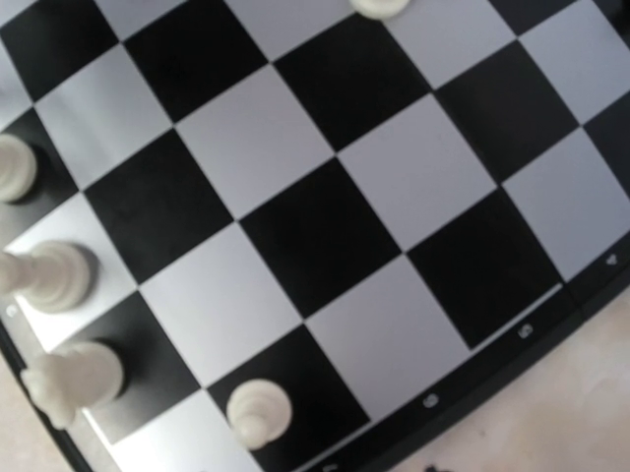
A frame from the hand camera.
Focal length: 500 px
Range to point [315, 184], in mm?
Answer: 131 mm from the camera.
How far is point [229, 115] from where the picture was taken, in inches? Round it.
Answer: Roughly 5 in from the viewpoint.
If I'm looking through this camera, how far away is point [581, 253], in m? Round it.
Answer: It's about 0.13 m away.
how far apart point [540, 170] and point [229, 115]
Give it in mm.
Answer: Estimated: 87 mm.
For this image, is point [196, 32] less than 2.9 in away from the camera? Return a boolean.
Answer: False
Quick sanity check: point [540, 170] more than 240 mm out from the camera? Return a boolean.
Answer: False
